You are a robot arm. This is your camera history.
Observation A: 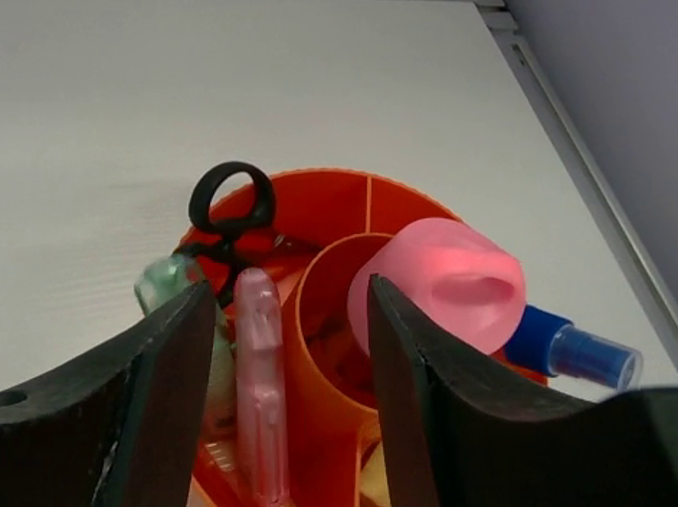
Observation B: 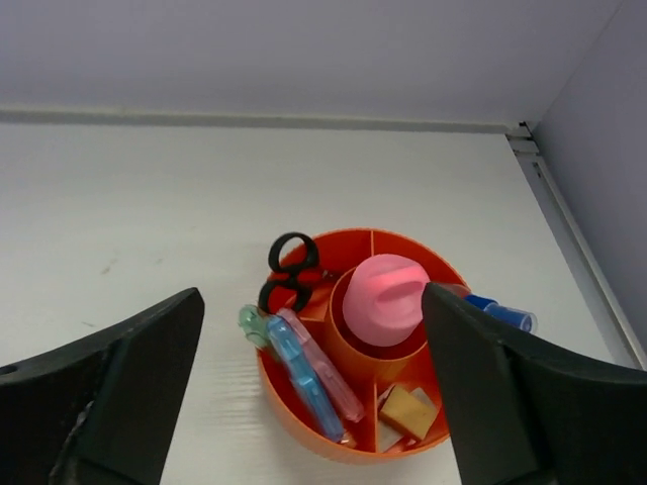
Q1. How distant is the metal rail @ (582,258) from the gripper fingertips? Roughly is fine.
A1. 41 cm

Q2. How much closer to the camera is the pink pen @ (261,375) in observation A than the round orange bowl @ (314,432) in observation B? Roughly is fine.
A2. 3 cm

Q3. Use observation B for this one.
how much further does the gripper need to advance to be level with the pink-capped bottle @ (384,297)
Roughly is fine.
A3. 2 cm

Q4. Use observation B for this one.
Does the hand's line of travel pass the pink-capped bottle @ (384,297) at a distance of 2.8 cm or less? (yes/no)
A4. No

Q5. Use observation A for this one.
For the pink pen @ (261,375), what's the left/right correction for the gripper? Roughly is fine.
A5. Left by 1 cm

